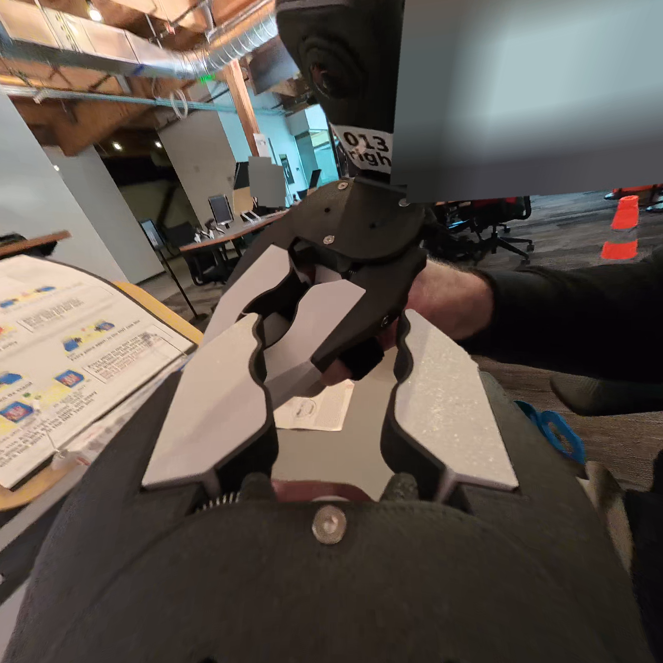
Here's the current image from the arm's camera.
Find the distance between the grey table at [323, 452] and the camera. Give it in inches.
about 18.0 in

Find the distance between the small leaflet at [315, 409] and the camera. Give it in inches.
about 21.4 in

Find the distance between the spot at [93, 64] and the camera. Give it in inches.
about 108.2 in

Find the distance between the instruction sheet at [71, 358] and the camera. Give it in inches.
about 16.6 in

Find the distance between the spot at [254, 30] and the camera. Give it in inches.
about 123.0 in

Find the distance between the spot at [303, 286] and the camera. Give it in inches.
about 6.2 in

